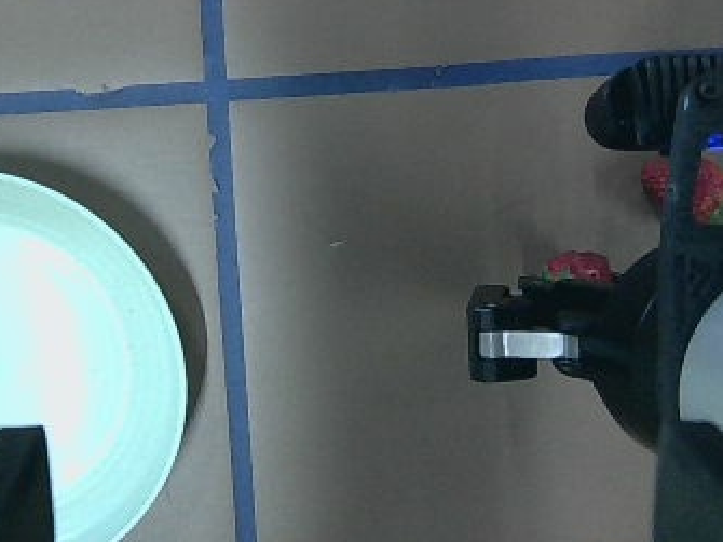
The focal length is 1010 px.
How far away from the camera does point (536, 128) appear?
45.4 cm

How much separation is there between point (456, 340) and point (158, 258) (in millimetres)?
142

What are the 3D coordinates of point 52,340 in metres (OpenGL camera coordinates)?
(-0.142, -0.032, -0.456)

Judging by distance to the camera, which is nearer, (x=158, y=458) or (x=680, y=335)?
(x=680, y=335)

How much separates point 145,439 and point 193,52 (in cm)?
17.7

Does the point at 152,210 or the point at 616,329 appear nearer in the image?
the point at 616,329

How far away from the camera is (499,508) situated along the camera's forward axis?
49.1cm

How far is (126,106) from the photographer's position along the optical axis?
44.1 cm

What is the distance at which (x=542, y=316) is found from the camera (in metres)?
0.347

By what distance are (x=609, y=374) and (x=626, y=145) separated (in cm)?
6.7

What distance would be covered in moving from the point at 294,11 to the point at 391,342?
0.156 meters

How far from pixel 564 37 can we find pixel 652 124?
0.556 feet

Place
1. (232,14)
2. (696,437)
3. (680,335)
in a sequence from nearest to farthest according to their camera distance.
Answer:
(696,437)
(680,335)
(232,14)

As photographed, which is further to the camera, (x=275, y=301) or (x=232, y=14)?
(x=275, y=301)

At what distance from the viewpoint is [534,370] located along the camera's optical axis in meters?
0.356

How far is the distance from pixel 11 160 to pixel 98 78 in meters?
0.055

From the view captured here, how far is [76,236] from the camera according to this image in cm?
44.0

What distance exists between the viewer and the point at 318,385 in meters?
0.473

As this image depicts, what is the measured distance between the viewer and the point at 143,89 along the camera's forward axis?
1.445ft

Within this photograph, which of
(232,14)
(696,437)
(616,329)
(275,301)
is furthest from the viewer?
(275,301)

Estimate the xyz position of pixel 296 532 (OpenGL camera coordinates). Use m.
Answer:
(-0.031, -0.124, -0.489)

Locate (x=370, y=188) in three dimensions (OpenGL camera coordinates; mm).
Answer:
(4, 37, -455)

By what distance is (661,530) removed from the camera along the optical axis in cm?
14.9
